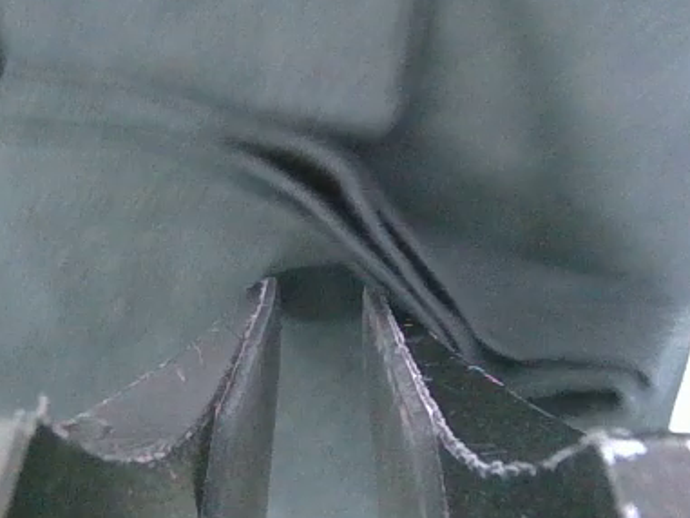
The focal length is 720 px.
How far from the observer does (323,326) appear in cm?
15.7

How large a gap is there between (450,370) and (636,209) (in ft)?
0.199

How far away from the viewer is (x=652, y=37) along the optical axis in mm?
122

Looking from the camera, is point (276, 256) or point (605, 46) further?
point (276, 256)

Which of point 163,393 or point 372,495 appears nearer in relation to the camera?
point 163,393

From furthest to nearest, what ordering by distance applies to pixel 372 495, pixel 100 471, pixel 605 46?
pixel 372 495 > pixel 605 46 > pixel 100 471

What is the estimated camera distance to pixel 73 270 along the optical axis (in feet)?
0.539

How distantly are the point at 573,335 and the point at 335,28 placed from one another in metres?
0.078

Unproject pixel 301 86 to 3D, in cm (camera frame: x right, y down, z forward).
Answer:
(-0.8, -3.3, 13.5)

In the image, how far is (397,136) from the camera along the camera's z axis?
0.449ft

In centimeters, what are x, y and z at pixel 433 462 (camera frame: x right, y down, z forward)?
(0.8, 1.9, 6.7)

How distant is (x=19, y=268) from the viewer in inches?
6.56

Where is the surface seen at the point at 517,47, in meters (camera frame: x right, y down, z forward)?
(0.031, -0.038, 0.127)

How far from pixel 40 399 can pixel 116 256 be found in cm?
4.7

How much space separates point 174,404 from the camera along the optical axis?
0.084 metres

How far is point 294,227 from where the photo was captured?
14.8cm

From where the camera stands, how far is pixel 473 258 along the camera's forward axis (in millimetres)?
145

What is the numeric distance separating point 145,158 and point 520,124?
0.077 meters

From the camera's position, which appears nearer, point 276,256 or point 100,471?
point 100,471

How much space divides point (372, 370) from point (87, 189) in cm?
7.3

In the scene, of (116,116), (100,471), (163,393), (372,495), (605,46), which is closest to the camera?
(100,471)

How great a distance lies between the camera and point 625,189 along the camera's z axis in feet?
0.438

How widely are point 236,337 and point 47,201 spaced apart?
0.074m
